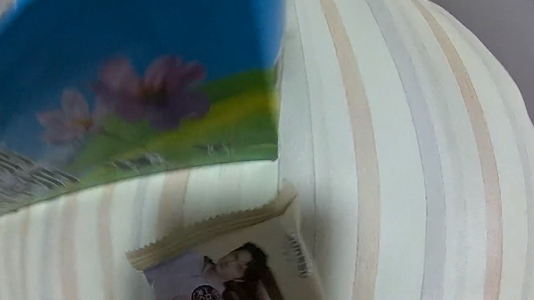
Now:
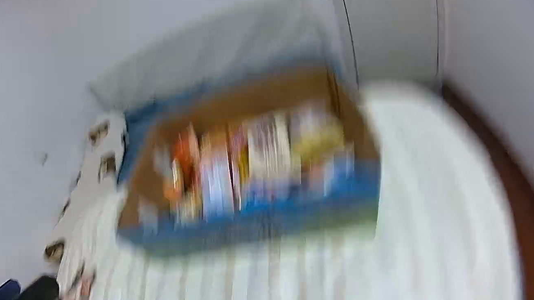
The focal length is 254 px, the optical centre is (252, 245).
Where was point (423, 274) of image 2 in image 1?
[380, 292]
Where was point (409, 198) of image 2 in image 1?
[371, 118]
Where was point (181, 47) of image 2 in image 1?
out of view
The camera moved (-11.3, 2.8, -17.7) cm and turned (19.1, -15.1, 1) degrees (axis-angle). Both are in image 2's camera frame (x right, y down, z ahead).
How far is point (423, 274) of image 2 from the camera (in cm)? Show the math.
In image 1: (380, 292)
Lens distortion: too large to triangulate
Depth by eye ≈ 27.3 cm
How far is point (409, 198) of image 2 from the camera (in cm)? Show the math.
In image 1: (371, 118)
Lens distortion: too large to triangulate
Depth by eye ≈ 31.0 cm
